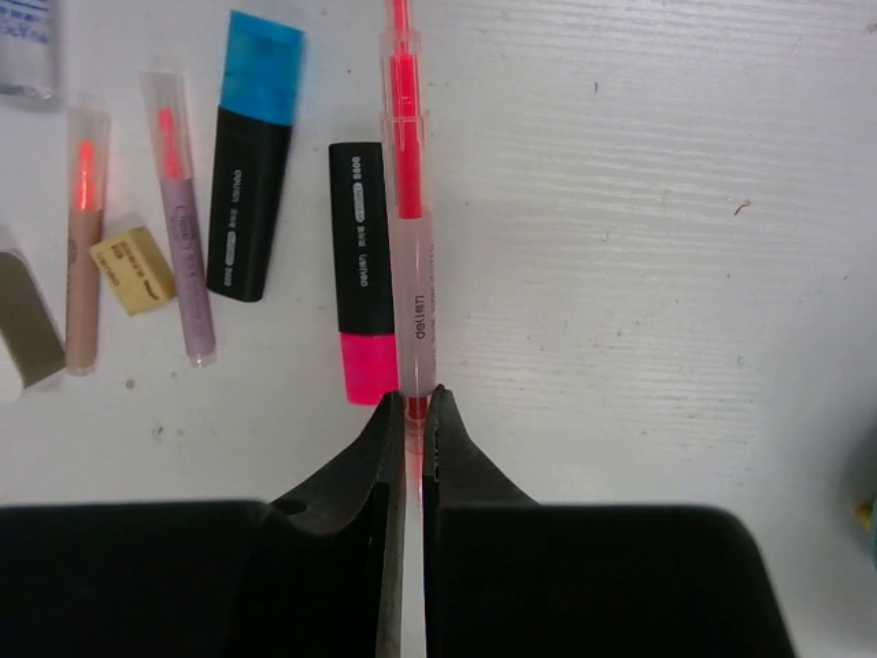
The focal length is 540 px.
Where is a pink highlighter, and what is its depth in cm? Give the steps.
Pixel: (361, 233)
Endpoints: (354, 142), (372, 403)
Span in the image = √((372 - 354)² + (403 - 142)²) = 262 px
True span ≈ 10.4 cm
Distance from the camera = focal length · true span / span in the image = 540 · 10.4 / 262 = 21.4 cm
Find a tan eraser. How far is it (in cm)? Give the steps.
Pixel: (129, 259)
Endpoints: (116, 236), (156, 306)
Span in the image = √((156 - 116)² + (306 - 236)²) = 81 px
True span ≈ 3.2 cm
Distance from the camera = focal length · true span / span in the image = 540 · 3.2 / 81 = 21.3 cm
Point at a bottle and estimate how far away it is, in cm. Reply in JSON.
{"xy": [29, 67], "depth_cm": 20.2}
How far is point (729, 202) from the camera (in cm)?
19.6
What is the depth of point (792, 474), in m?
0.234
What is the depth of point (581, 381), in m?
0.229
